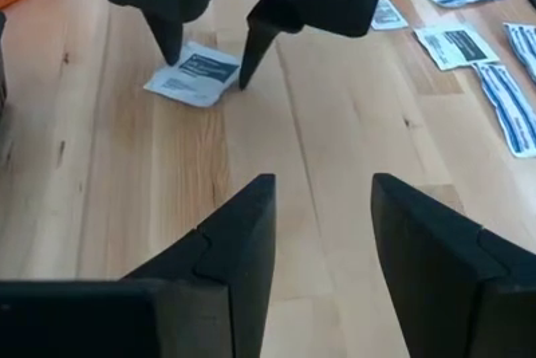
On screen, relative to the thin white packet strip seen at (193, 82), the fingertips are lower.
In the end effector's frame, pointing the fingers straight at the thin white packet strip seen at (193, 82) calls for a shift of 7.4 centimetres to the left and 2.1 centimetres down.
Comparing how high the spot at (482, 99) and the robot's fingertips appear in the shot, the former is higher.
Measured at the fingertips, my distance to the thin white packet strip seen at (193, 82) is 20.4 centimetres.
